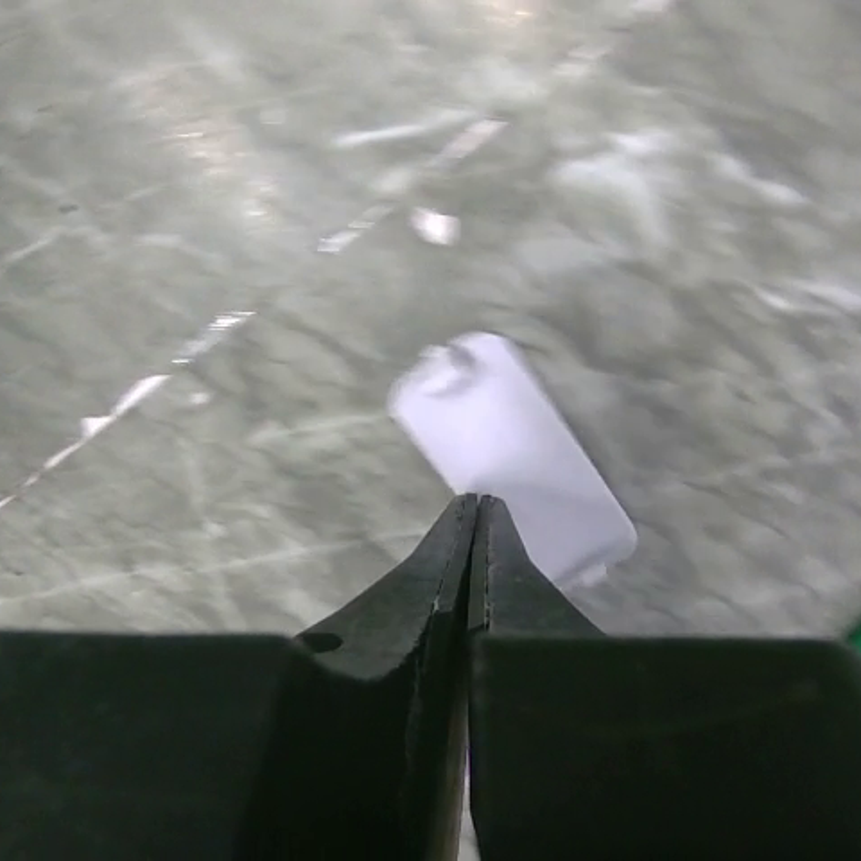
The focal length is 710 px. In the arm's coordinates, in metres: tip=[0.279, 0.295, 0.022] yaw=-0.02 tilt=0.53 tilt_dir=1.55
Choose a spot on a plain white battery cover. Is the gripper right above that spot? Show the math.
Plain white battery cover: pixel (472, 404)
Spot straight below the gripper: (479, 498)
Offset right in the picture ≈ -0.001 m
Offset up in the picture ≈ 0.022 m
Picture right, in the arm's axes = (cos(yaw), sin(yaw)) = (cos(-0.02), sin(-0.02)) = (1.000, -0.020)
Picture up, in the arm's axes = (-sin(yaw), cos(yaw)) = (0.020, 1.000)
Move = offset right · picture right + offset up · picture up = -0.001 · (1.000, -0.020) + 0.022 · (0.020, 1.000) = (-0.001, 0.022) m
Target = tip + move = (0.279, 0.295) + (-0.001, 0.022) = (0.278, 0.317) m
Length of the move = √((-0.001)² + 0.022²) = 0.022 m
Lined up (within 0.02 m)? 0.022 ≥ 0.02, so no
